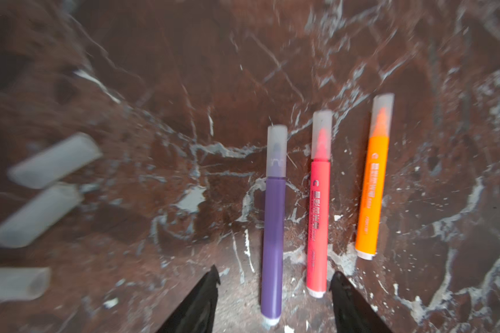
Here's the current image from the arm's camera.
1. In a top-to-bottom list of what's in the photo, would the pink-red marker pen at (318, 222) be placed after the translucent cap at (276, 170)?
yes
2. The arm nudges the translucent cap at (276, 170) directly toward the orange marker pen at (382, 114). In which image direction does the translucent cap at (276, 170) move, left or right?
right
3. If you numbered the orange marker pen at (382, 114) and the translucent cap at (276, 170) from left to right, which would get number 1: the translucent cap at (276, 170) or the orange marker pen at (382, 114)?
the translucent cap
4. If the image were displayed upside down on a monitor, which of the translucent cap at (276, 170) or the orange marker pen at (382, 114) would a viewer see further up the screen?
the translucent cap
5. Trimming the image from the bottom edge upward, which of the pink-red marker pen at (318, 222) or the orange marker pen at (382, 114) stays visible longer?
the orange marker pen
